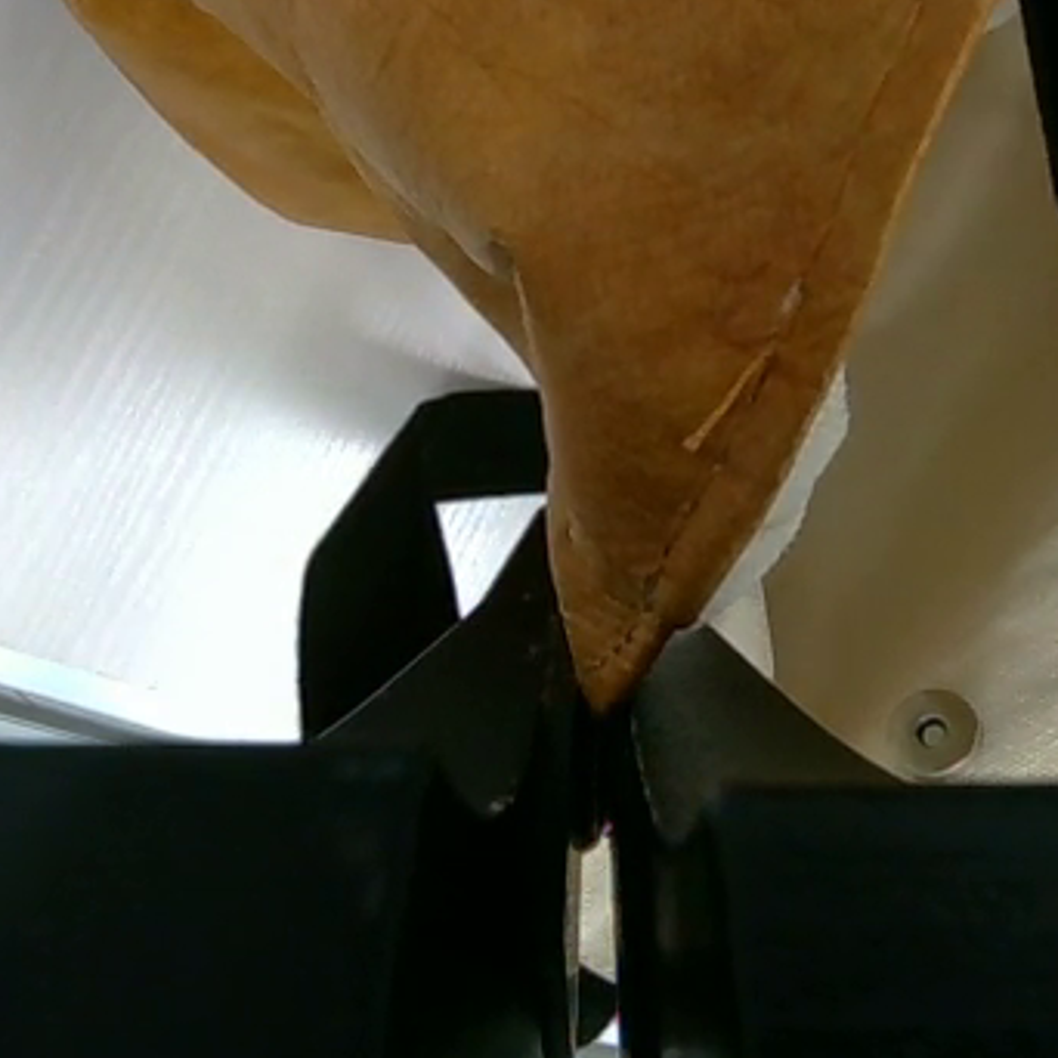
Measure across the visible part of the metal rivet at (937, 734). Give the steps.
Real size ≈ 1.3 cm
Endpoints: (889, 734), (979, 734)
Size in the image = 979 - 889 = 90 px
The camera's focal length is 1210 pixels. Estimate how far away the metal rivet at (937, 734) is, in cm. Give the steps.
Distance from the camera = focal length · real size / size in the image = 1210 · 1.3 / 90 = 17.5 cm
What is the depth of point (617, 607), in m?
0.097
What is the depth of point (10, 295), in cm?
30.5
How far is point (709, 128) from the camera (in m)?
0.082
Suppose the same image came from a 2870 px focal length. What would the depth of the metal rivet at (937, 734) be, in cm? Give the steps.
Distance from the camera = focal length · real size / size in the image = 2870 · 1.3 / 90 = 41.5 cm
